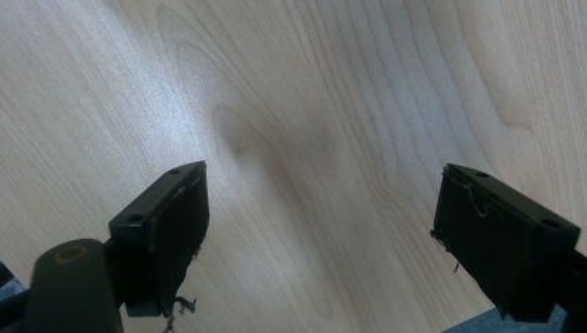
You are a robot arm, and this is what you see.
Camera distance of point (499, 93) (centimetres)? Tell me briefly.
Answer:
14.4 centimetres from the camera.
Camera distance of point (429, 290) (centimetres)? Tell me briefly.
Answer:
17.1 centimetres from the camera.
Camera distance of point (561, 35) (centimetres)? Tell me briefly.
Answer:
14.0 centimetres from the camera.
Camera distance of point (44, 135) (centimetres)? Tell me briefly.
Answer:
13.0 centimetres from the camera.
